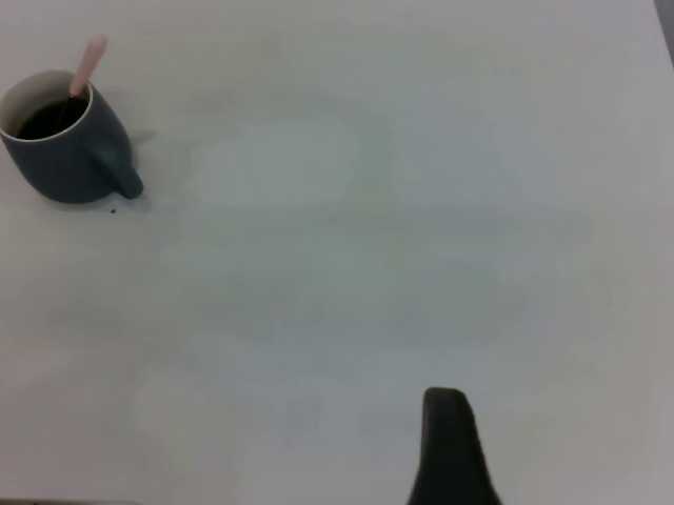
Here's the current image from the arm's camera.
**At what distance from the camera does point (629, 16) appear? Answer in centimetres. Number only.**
60.4

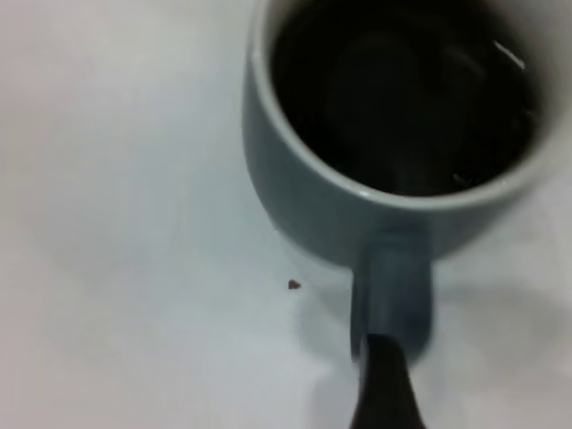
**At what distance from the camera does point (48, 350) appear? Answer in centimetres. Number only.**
23.0

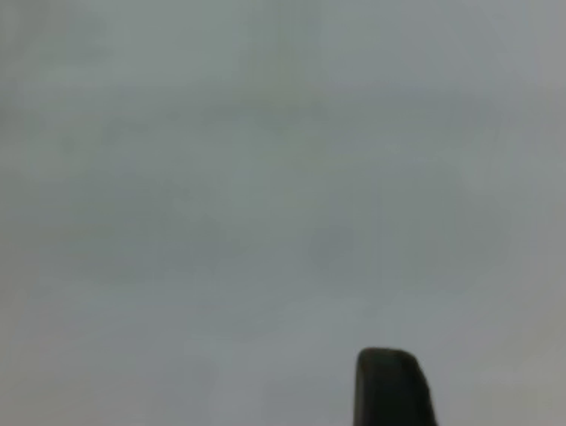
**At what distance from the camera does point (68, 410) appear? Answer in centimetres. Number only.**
42.7

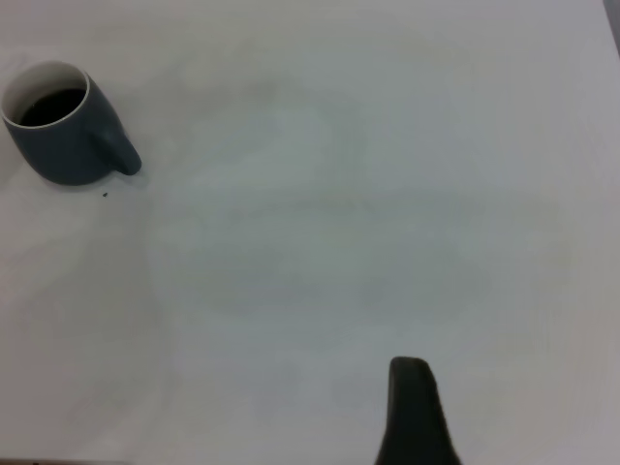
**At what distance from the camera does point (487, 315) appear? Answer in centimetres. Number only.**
45.1

